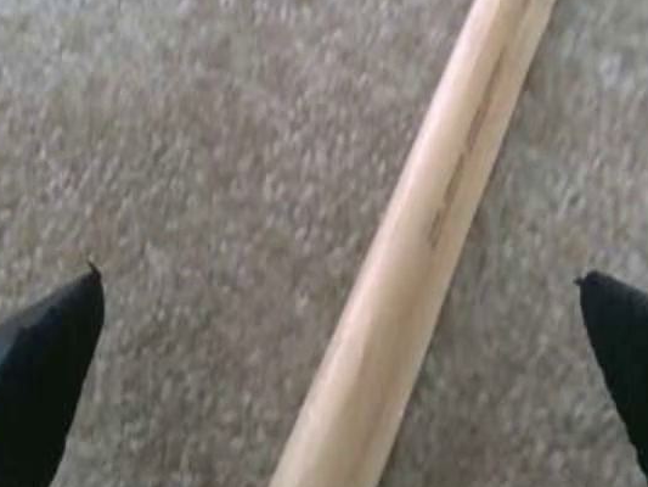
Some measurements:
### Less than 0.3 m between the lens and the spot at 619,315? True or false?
True

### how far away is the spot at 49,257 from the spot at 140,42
Around 0.048 m

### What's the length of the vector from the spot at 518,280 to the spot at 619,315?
Around 0.022 m

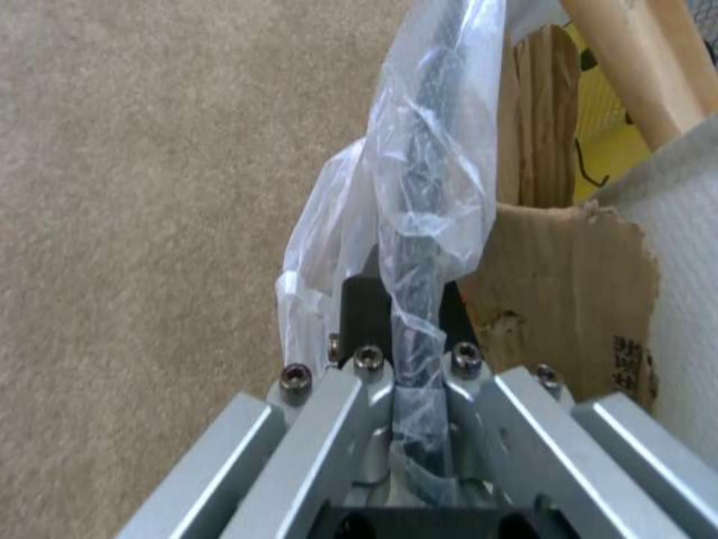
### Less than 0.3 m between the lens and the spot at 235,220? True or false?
False

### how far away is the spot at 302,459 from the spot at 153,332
Around 0.323 m

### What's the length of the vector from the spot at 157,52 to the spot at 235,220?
Around 0.194 m

